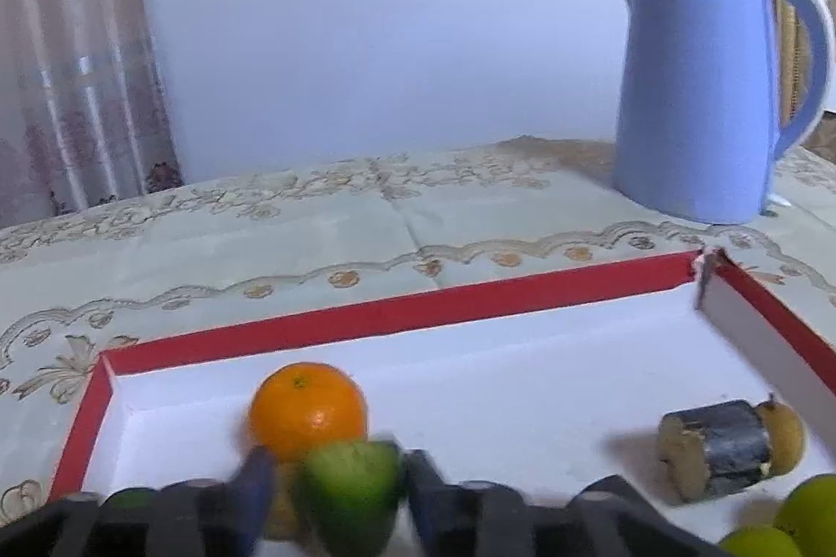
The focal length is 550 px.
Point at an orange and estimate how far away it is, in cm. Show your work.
Pixel: (307, 406)
Endpoints: (246, 435), (358, 387)
Apparent size = sqrt((358 - 246)**2 + (435 - 387)**2) = 122 px
Physical size ~ 4.3 cm
Depth = focal length * physical size / apparent size = 550 * 4.3 / 122 = 19.4 cm
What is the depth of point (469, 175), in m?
0.48
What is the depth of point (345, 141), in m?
1.09
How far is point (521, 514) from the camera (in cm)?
8.7
